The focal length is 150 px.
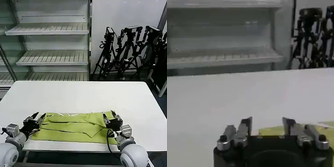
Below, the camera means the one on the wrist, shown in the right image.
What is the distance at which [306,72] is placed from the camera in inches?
23.37

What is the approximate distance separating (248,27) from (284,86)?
38.10 inches

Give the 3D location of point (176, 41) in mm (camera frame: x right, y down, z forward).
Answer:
(-615, -351, 1289)

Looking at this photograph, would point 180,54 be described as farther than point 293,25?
Yes

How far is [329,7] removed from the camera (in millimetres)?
1111

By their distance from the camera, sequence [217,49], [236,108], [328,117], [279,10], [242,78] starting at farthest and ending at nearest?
[217,49] > [279,10] > [242,78] > [236,108] > [328,117]

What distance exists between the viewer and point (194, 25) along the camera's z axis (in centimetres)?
125.7

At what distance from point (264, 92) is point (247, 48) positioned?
94.1 centimetres

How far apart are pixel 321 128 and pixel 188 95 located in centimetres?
36.6

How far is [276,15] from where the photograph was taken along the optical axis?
1.174 m

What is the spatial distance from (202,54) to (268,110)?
3.178ft

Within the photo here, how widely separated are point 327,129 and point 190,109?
1.034ft

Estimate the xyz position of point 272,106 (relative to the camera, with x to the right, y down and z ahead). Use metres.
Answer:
(0.057, 0.059, 0.376)

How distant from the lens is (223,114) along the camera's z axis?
35.6cm

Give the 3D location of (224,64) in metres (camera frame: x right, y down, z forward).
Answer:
(-0.178, -0.129, 1.046)

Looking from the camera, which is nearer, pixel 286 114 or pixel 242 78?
pixel 286 114

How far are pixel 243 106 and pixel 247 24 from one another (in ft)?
3.523

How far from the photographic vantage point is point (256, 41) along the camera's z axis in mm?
1359

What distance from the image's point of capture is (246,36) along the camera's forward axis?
1334mm

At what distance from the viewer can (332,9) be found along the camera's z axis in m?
1.129

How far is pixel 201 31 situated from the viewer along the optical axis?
50.32 inches

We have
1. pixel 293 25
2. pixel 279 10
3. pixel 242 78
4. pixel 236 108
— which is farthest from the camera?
pixel 279 10

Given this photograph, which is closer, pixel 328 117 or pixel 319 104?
pixel 328 117
